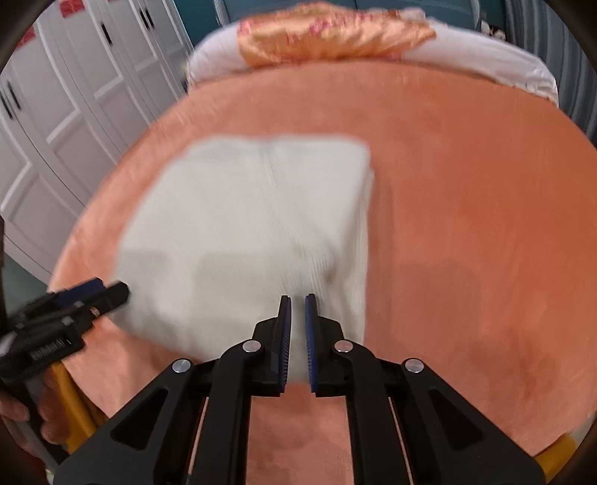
Please report the distance between the lens and the spot at (339, 354).
=> 0.075 m
how far apart the spot at (230, 94) and the spot at (339, 354)
=> 0.747 m
Seen from the camera, which is farther off, the spot at (422, 211) or the spot at (230, 94)?
=> The spot at (230, 94)
The spot at (421, 92) is how far from the camera?
=> 0.381 m
Has the spot at (382, 82) got more than 0.3 m of space between it and the camera? True or false?
=> True
